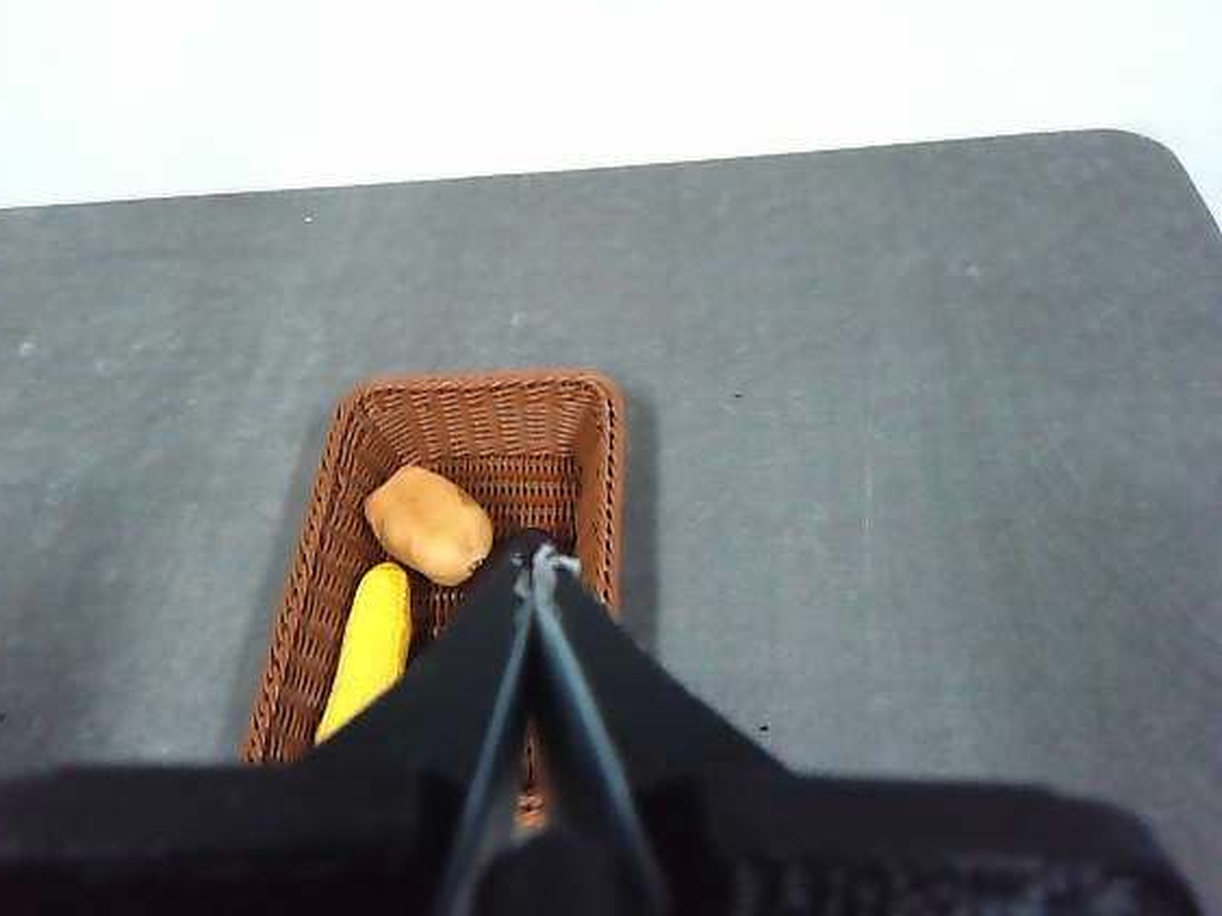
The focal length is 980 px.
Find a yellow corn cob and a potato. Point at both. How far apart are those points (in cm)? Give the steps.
Yellow corn cob: pixel (380, 615), depth: about 56.2 cm
Potato: pixel (433, 528), depth: about 57.3 cm
Difference in the image plane: about 5.6 cm
Depth difference = 57.3 - 56.2 = 1.1 cm
Total distance = sqrt(difference in the image plane^2 + depth difference^2) = sqrt(5.6^2 + 1.1^2) = 5.7 cm
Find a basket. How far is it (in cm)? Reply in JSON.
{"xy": [530, 441], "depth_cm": 67.0}
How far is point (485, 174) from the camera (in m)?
0.903
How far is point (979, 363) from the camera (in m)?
0.691
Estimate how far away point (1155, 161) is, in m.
0.802
